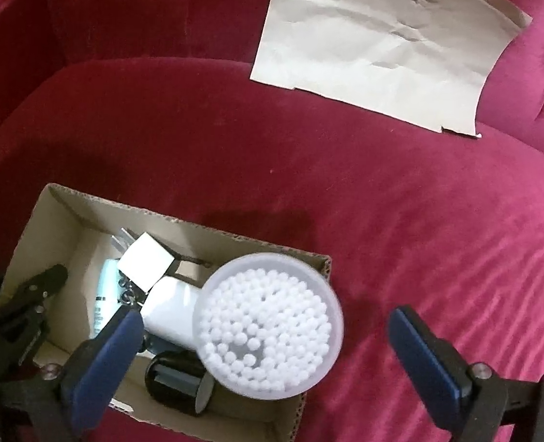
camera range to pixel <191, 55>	37.9 centimeters
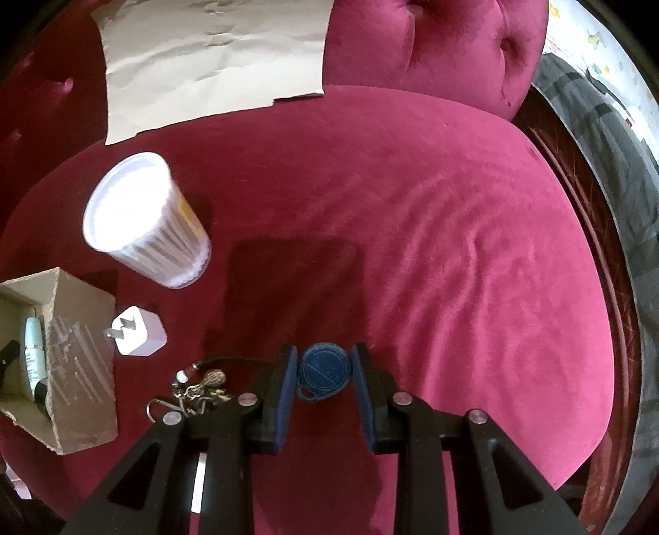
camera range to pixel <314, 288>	16.9 centimeters
